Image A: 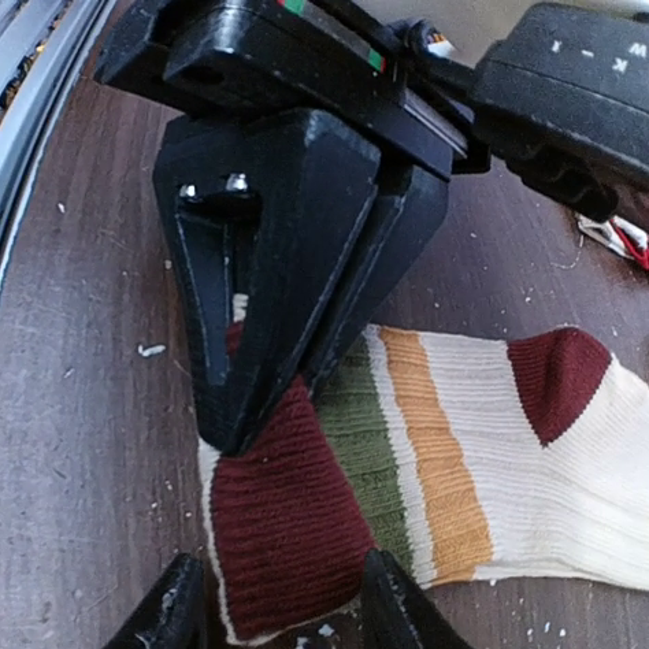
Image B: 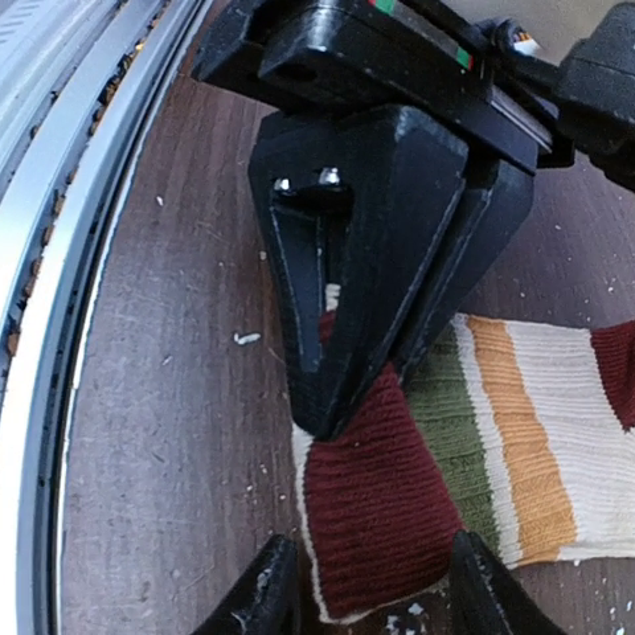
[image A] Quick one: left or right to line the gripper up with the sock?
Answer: right
